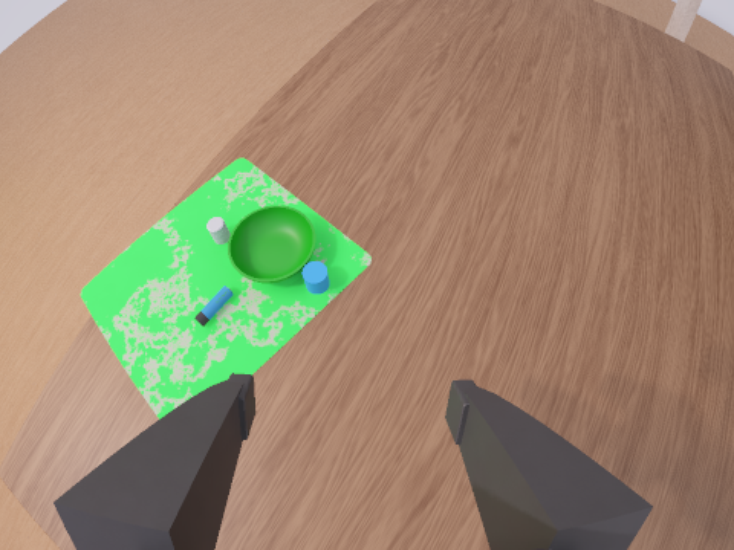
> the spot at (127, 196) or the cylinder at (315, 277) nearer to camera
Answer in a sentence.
Looking at the spot at (127, 196) and the cylinder at (315, 277), the camera sits closer to the cylinder at (315, 277).
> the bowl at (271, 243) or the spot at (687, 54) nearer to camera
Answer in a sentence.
Looking at the bowl at (271, 243) and the spot at (687, 54), the camera sits closer to the bowl at (271, 243).
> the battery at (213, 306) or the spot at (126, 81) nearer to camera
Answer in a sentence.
Looking at the battery at (213, 306) and the spot at (126, 81), the camera sits closer to the battery at (213, 306).
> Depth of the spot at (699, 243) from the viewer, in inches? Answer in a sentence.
In this image, the depth of the spot at (699, 243) is roughly 18.8 inches.
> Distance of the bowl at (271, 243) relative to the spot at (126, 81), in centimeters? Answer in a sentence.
The Euclidean distance from the spot at (126, 81) to the bowl at (271, 243) measures 225.6 centimeters.
